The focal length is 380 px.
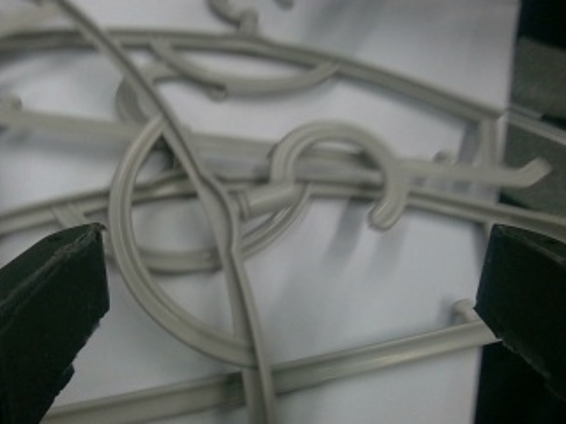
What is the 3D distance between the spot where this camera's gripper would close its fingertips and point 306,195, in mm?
87

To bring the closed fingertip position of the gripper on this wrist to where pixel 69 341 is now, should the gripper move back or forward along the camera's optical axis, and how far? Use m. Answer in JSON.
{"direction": "back", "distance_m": 0.042}

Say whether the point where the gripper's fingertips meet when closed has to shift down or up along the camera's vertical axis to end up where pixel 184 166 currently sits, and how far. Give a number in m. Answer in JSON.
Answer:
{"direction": "up", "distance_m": 0.028}

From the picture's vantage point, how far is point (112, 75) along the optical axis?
228 mm

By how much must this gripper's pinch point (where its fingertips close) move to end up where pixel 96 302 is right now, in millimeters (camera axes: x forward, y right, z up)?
(-33, -43, -13)

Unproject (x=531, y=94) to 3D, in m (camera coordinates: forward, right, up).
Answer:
(1.365, 0.849, 0.404)

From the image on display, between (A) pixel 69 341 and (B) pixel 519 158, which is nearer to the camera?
(A) pixel 69 341

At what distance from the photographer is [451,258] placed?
0.198 metres

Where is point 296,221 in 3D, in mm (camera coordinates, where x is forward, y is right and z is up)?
(193, 6, -5)

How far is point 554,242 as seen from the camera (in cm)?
8.1

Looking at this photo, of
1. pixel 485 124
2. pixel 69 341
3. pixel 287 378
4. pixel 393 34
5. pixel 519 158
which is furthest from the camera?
pixel 519 158

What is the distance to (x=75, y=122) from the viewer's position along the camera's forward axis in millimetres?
190

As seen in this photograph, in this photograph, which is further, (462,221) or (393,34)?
(393,34)

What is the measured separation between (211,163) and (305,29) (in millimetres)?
147

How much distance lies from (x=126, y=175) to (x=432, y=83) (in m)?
0.214

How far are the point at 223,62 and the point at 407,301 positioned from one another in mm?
183

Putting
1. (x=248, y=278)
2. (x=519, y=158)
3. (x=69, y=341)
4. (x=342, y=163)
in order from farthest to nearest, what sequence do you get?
(x=519, y=158) > (x=342, y=163) > (x=248, y=278) > (x=69, y=341)

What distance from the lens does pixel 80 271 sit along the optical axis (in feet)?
0.242

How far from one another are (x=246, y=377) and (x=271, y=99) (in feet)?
0.530

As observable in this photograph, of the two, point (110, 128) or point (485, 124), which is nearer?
point (110, 128)

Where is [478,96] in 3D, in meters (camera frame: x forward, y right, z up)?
(0.274, 0.135, 0.081)

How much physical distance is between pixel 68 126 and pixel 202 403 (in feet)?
0.490

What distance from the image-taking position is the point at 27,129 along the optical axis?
196 mm

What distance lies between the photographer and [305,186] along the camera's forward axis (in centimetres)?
20.1

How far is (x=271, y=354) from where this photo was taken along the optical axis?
0.517 ft

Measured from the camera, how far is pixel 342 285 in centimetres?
18.0

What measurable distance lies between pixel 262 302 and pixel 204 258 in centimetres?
3.3
